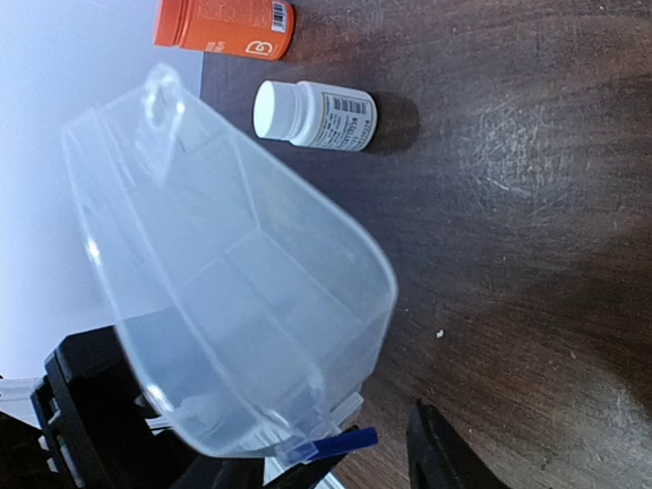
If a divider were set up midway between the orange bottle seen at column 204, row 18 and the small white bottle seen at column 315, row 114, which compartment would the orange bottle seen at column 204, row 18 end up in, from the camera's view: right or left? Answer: Left
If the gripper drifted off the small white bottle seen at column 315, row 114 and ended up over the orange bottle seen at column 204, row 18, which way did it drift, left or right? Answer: Left
